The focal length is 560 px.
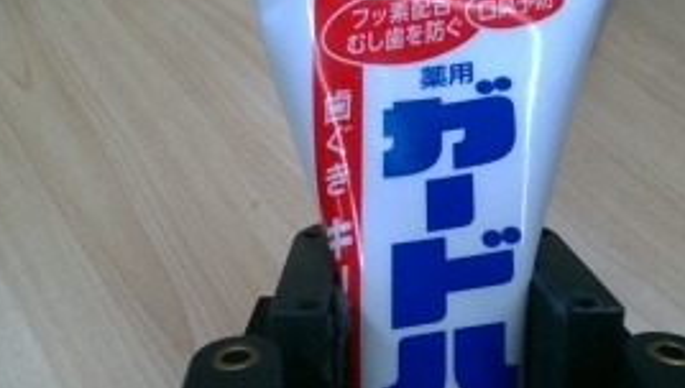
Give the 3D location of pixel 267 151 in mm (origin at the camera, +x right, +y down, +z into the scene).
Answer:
(-29, -16, 224)

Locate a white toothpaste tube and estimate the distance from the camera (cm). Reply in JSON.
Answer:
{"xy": [438, 225], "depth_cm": 7.7}

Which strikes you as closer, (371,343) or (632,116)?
(371,343)

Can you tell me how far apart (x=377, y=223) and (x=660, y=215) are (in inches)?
6.70

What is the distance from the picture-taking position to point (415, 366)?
0.259 ft

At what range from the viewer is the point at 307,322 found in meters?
0.071

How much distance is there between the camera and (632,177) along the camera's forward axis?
0.211 meters

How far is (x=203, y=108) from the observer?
0.778 ft

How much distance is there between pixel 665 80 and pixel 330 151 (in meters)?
0.219

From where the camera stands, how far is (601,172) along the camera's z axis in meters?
0.213

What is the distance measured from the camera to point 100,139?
0.231m

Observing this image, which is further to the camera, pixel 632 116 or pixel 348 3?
pixel 632 116

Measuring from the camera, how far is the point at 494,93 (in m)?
0.073

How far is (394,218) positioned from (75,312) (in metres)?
0.156

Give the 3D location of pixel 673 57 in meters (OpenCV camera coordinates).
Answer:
(0.149, -0.062, 0.244)

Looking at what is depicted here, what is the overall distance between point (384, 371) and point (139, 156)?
174mm

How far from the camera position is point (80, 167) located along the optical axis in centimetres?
22.4
